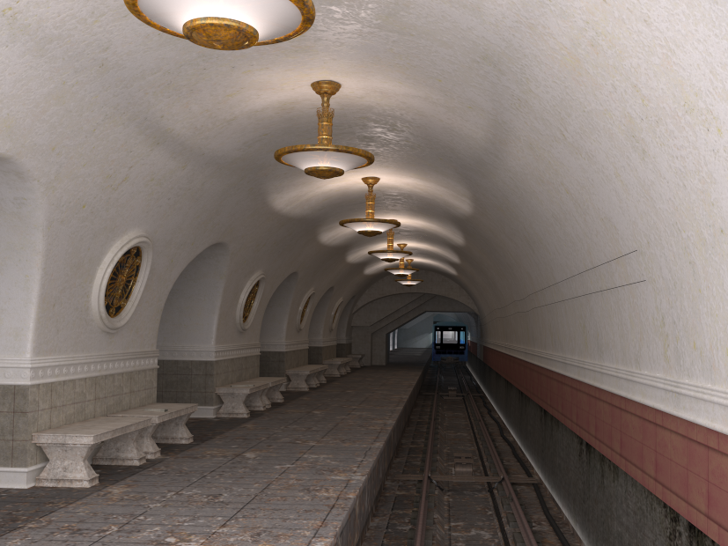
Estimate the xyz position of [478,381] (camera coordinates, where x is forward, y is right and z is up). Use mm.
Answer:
(38335, 5672, -5389)

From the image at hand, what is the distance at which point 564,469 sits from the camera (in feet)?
36.0

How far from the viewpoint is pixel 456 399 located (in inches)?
1197

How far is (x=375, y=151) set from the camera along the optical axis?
35.6 ft

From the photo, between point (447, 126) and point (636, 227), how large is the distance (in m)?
3.24

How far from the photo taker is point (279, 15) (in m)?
4.20

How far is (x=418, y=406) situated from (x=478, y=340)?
10.8 metres

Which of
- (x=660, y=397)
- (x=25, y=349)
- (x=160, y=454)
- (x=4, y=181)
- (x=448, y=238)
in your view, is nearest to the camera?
(x=660, y=397)

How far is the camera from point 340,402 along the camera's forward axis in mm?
16548

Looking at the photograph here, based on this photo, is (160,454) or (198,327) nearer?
(160,454)

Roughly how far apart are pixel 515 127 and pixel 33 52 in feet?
12.9

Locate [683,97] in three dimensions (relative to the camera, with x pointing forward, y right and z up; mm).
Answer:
(3900, 1611, 886)

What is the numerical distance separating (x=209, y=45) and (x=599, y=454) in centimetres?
641

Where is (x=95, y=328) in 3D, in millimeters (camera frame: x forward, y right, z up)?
(8912, -3018, -632)

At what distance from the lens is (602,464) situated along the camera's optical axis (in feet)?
27.5

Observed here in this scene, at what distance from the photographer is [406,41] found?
21.0 feet

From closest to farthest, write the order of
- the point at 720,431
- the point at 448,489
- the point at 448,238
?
the point at 720,431, the point at 448,489, the point at 448,238

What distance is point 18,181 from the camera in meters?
6.79

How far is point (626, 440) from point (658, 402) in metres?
1.19

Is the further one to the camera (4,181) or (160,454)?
(160,454)

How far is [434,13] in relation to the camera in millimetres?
5612

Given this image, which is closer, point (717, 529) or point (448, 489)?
point (717, 529)

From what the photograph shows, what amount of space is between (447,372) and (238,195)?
1564 inches
